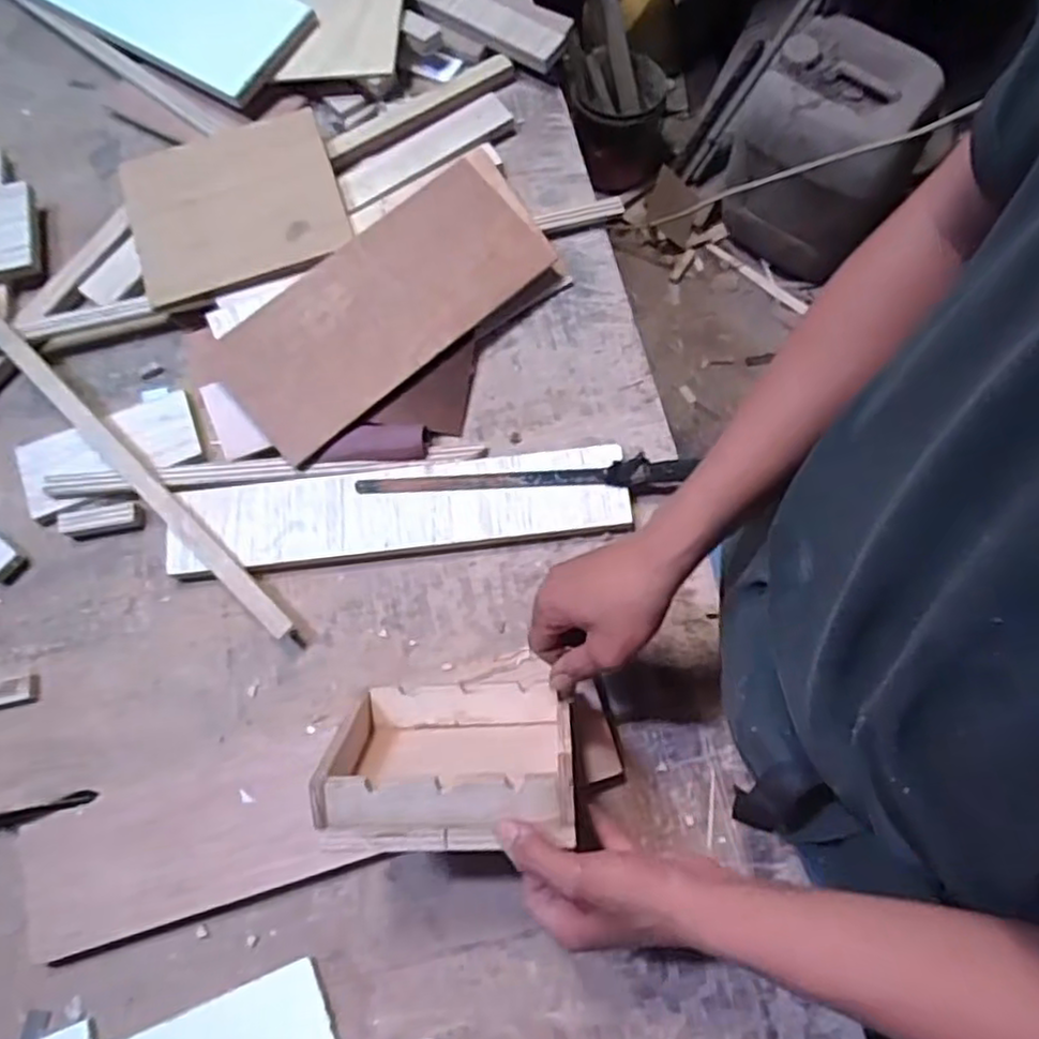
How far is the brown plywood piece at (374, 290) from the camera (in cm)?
67.3
